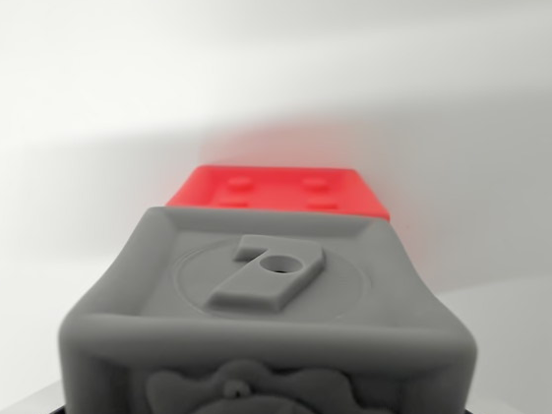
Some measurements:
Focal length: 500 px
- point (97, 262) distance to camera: 17.5 cm.
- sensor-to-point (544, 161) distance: 16.5 cm.
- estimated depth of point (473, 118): 16.1 cm.
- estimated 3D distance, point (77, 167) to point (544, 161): 15.4 cm.
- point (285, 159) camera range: 16.5 cm.
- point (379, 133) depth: 16.3 cm.
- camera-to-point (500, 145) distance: 16.4 cm.
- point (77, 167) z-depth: 16.7 cm.
